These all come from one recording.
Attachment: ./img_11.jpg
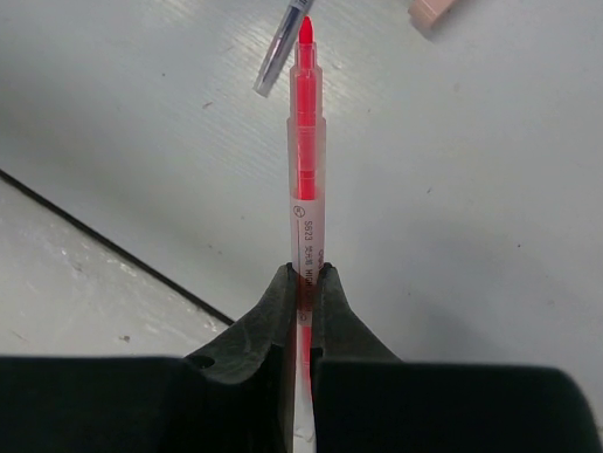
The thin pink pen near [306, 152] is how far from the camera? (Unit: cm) 11.8 centimetres
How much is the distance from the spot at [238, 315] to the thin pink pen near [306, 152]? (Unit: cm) 20.1 centimetres
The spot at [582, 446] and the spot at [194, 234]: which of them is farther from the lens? the spot at [194, 234]
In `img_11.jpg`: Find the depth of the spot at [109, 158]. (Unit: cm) 29.9 centimetres
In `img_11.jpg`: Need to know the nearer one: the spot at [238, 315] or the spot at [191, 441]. the spot at [191, 441]
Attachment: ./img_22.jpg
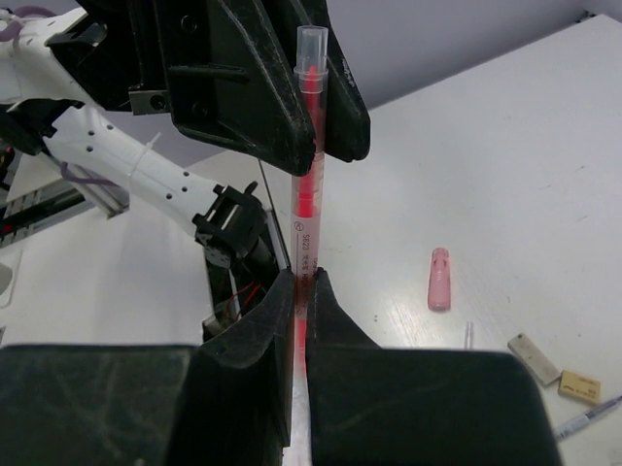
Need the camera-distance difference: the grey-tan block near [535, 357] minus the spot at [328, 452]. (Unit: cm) 37.1 centimetres
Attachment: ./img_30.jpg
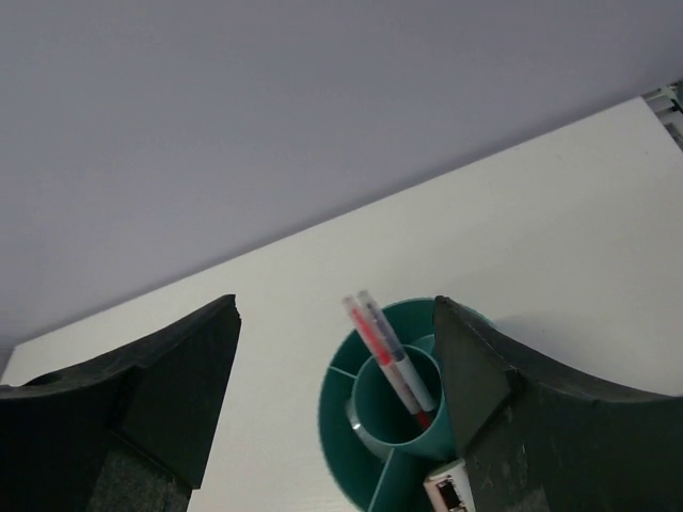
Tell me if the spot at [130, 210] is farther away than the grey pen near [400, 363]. yes
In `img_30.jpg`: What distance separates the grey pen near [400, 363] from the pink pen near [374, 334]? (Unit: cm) 2.6 centimetres
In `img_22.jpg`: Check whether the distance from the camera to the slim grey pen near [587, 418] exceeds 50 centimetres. no
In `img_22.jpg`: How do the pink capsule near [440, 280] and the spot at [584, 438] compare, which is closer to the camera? the spot at [584, 438]
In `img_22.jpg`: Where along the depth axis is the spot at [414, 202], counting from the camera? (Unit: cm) 57.2 centimetres
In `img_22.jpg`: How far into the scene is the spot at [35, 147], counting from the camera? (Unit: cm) 42.1 centimetres
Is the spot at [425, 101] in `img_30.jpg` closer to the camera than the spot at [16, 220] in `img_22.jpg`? yes
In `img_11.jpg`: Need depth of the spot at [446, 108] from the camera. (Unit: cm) 26.4 centimetres
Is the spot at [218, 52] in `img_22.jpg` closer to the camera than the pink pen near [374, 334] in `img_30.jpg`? yes
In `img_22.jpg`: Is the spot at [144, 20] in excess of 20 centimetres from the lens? no
